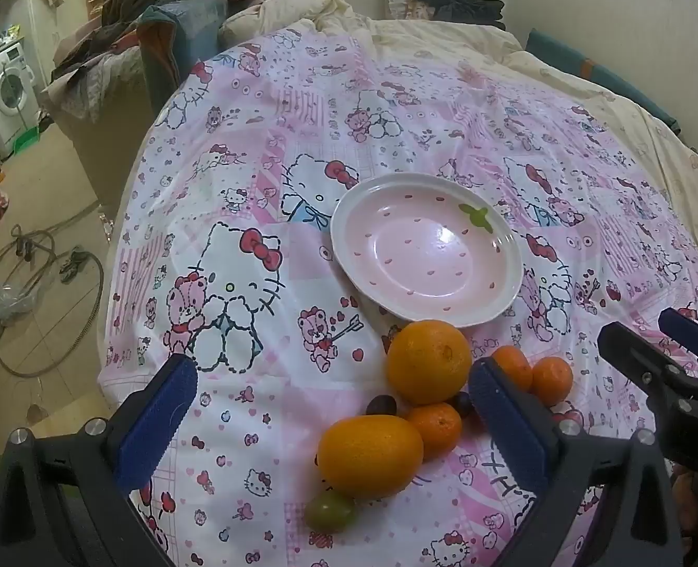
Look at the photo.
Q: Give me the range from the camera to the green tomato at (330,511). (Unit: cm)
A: About 15.4 cm.
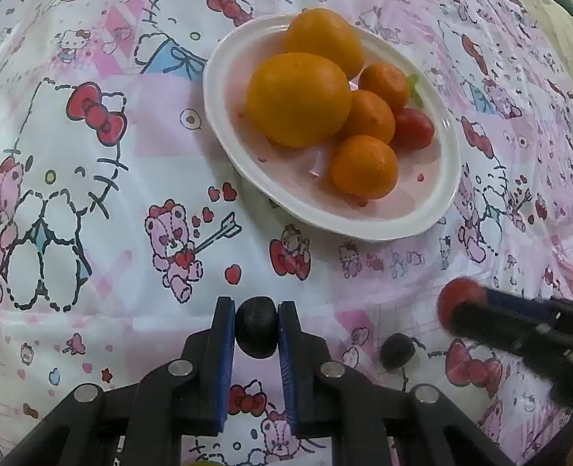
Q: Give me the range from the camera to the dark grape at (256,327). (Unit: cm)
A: About 11.1 cm.
